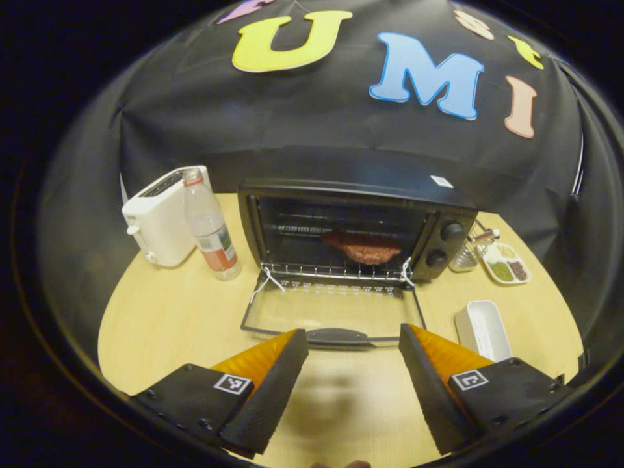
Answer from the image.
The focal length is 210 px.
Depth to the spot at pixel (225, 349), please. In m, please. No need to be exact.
0.26 m
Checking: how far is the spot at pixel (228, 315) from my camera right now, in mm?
309 mm
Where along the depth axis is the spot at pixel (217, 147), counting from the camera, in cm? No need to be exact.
56 cm
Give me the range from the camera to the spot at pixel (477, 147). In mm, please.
458 mm
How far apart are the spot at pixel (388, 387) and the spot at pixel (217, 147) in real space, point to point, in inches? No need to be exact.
30 in
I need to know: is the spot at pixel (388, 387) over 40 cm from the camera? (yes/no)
no
